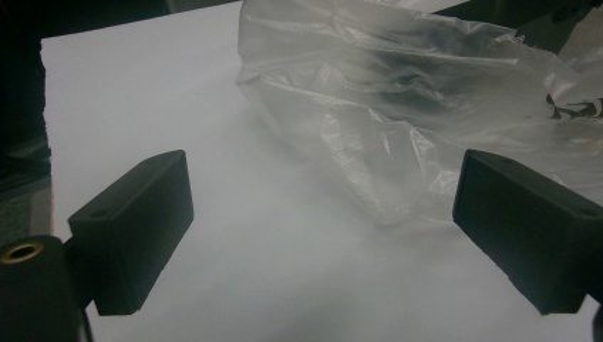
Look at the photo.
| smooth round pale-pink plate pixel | smooth round pale-pink plate not visible |
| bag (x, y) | (427, 107) |
